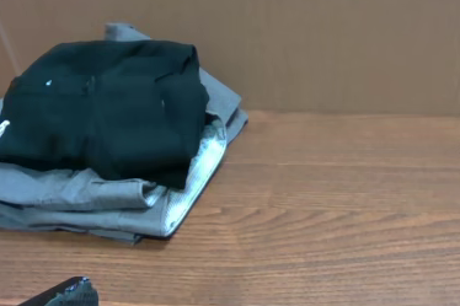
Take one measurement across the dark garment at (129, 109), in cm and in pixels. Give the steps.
Real size ≈ 20.1 cm
Edges: (7, 95), (204, 119)
Size in pixels = √((204 − 7)² + (119 − 95)²) = 198 px
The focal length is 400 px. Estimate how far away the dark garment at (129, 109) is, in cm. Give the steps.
Distance = focal length × real size ÷ size in pixels = 400 × 20.1 ÷ 198 = 40.6 cm
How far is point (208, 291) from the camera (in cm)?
31.0
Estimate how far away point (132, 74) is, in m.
0.413
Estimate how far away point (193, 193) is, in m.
0.406
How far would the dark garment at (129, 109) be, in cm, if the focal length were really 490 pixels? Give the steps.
Distance = focal length × real size ÷ size in pixels = 490 × 20.1 ÷ 198 = 49.7 cm
